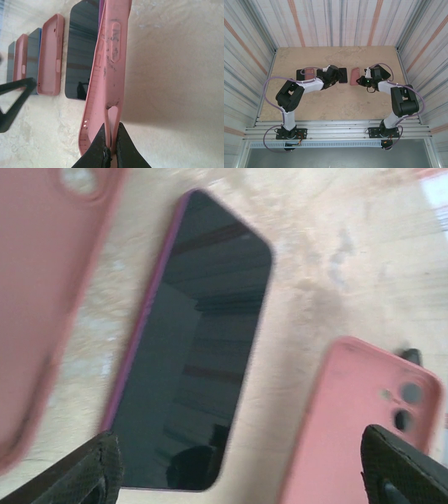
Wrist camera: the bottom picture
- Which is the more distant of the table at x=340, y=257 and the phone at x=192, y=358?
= table
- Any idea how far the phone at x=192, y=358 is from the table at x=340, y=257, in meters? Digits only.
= 0.183
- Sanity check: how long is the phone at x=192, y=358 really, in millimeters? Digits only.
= 147
